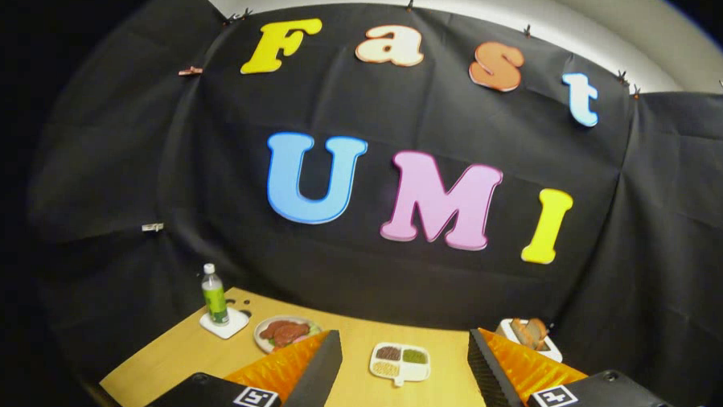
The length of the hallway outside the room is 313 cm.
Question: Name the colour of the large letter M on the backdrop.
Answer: Pink-purple

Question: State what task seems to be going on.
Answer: Possibly handling food items on a table with a gripper

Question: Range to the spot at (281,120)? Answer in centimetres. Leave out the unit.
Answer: 86.1

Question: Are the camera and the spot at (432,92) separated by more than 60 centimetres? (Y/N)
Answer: Y

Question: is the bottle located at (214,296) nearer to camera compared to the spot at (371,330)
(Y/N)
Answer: Y

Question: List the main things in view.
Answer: Colourful letters on a black cloth, a bottle, a plate of food, a divided white dish, a white holder with brown items, and two gripper fingers on and above a wooden table.

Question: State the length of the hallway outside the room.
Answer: 313 cm

